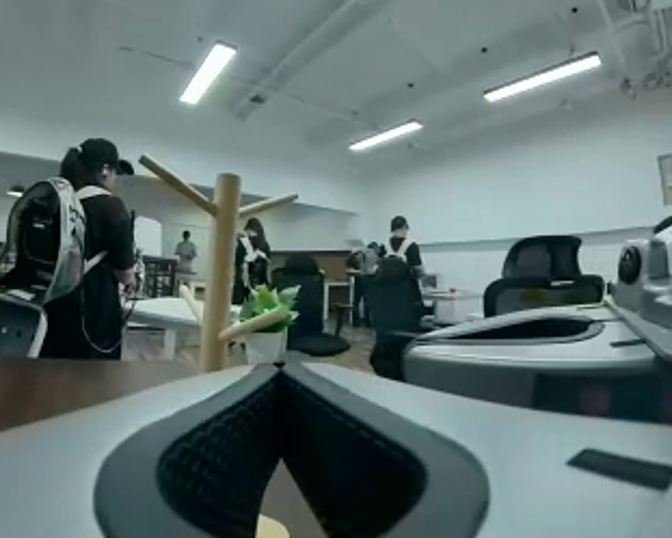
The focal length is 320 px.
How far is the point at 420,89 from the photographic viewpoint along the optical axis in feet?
13.243

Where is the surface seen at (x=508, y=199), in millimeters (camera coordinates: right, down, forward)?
(2628, -953, 4717)

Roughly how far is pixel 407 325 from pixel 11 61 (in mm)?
5384

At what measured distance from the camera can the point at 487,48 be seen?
3.137 meters

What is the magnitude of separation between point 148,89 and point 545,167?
586.0 cm

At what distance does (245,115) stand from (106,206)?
414.9 cm

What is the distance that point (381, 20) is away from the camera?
2.790 m

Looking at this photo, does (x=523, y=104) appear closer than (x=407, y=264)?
No

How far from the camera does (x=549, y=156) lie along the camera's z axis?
4.258m

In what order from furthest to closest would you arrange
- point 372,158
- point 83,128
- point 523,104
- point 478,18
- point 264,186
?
point 372,158 > point 264,186 > point 523,104 > point 83,128 > point 478,18

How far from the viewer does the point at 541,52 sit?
3072 mm

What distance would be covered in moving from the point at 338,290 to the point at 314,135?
2.935 m

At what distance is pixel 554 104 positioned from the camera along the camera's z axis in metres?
4.056

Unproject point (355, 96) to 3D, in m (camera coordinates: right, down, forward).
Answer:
(0.350, -2.442, 4.273)

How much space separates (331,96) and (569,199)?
3.649m

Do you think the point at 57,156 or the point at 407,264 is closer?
the point at 407,264

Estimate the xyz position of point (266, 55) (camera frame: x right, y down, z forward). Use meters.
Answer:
(-0.770, -2.604, 3.365)

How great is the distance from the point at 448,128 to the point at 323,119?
207.5 cm

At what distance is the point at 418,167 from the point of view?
570.7 cm

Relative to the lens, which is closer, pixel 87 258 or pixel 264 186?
pixel 87 258

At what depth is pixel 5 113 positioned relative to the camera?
2.436 m

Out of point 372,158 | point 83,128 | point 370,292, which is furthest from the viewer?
point 372,158

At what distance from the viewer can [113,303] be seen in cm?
109.0
